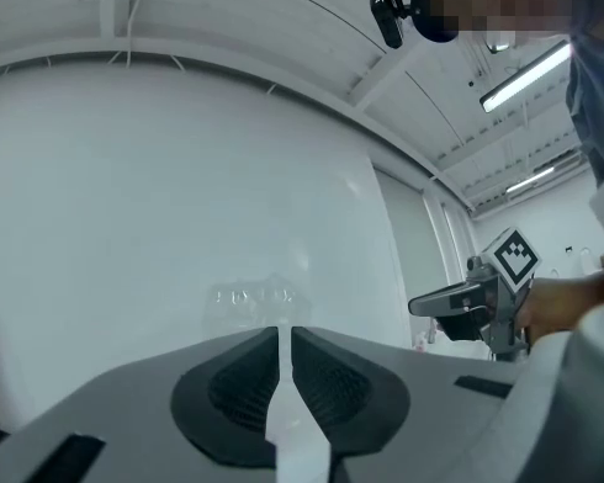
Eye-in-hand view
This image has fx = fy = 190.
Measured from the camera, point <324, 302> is 0.844 m away.
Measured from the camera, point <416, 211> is 2.203 m away.
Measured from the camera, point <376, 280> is 1.093 m away.
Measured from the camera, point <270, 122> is 1.054 m away.
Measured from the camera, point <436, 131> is 1.820 m away.
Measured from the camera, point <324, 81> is 1.243 m away.
